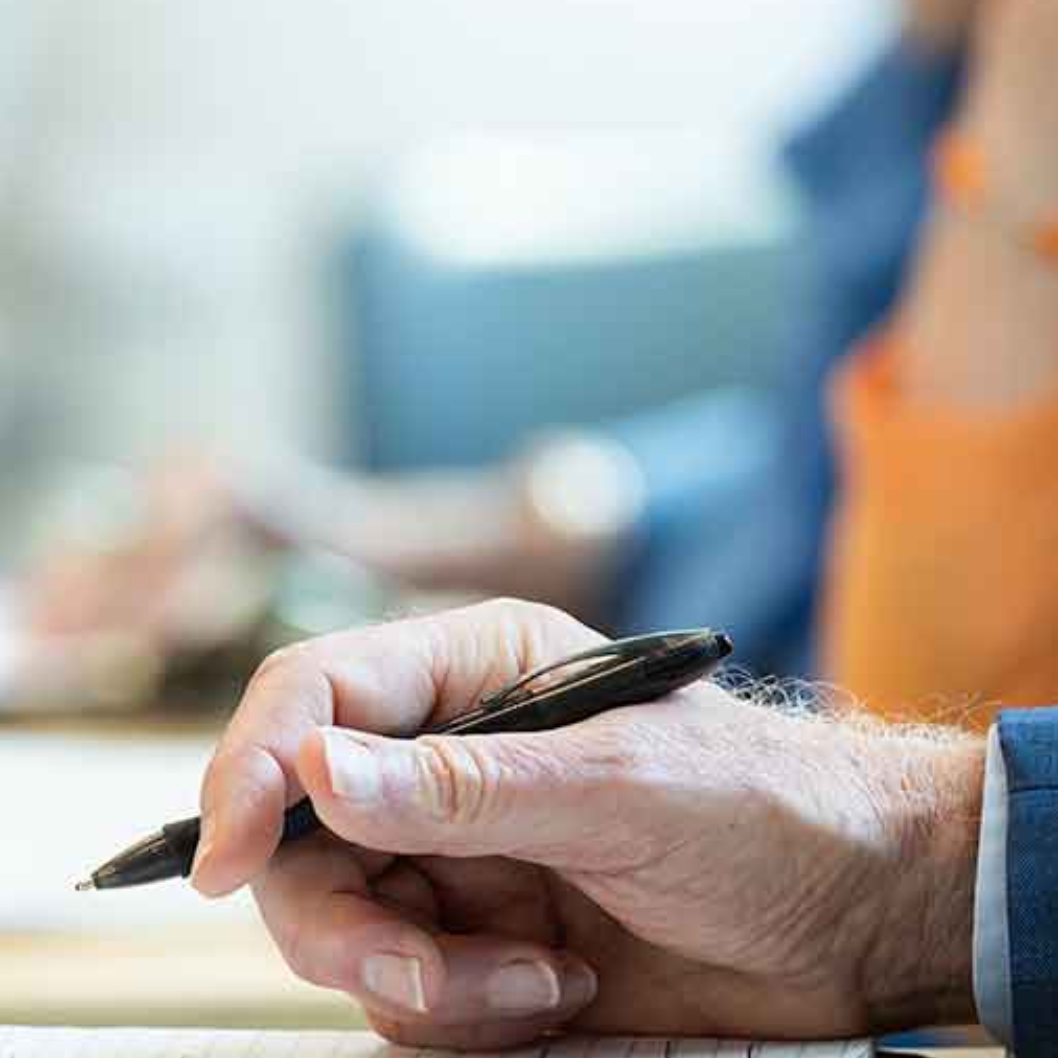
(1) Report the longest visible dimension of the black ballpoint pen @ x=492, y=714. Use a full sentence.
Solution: The true length of the black ballpoint pen @ x=492, y=714, not its pixel size, is 0.133m.
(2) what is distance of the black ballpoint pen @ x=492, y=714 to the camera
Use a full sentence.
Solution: The black ballpoint pen @ x=492, y=714 is at a depth of 0.925m.
